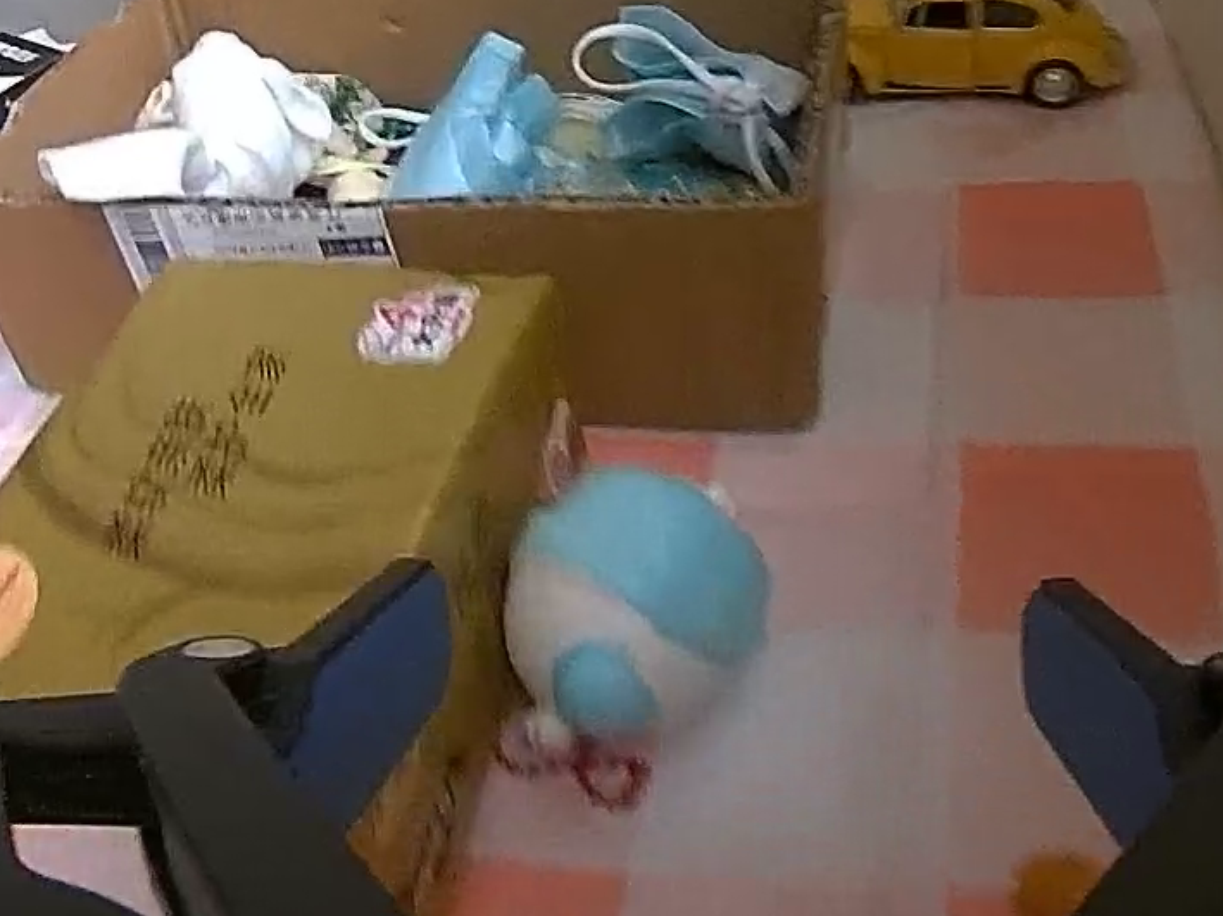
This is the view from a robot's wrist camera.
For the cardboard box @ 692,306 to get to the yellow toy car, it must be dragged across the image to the right.
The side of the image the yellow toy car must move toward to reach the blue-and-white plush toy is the left.
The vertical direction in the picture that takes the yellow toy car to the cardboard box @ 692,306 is down.
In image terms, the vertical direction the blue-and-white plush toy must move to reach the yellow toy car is up.
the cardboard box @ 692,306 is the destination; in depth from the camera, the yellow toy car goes closer
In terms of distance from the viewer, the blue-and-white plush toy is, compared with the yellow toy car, closer.
